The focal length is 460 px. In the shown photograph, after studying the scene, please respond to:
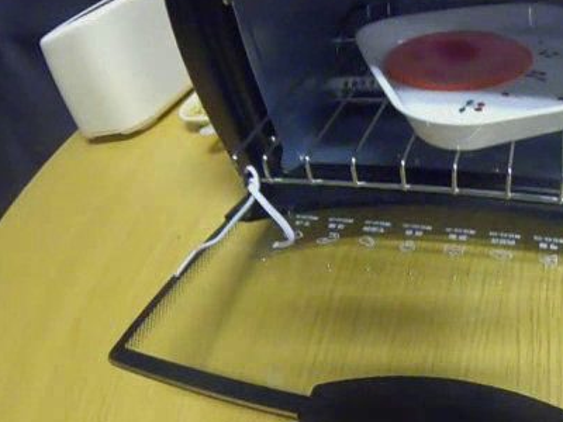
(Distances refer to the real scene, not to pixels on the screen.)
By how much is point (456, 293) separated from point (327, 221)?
0.281 ft

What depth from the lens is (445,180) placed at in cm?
19.8

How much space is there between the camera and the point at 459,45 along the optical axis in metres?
0.228

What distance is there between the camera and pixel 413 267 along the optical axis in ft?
0.729

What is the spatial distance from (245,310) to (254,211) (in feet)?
0.194

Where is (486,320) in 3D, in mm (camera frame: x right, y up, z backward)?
(90, -56, -187)

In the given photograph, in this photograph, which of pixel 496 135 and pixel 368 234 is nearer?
pixel 496 135

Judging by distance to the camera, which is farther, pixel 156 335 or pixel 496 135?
pixel 156 335

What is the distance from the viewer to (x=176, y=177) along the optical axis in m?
0.361

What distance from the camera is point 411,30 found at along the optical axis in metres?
0.252

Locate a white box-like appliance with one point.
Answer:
(114,58)

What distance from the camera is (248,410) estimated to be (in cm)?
19.8

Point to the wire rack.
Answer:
(466, 158)

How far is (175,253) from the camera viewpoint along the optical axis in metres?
0.294

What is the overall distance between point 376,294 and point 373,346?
32 millimetres

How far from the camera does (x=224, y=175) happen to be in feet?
1.114

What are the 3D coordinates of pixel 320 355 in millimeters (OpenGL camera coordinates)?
(15, -75, -204)

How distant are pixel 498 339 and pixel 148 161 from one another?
1.086 feet

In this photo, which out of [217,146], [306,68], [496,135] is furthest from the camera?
[217,146]
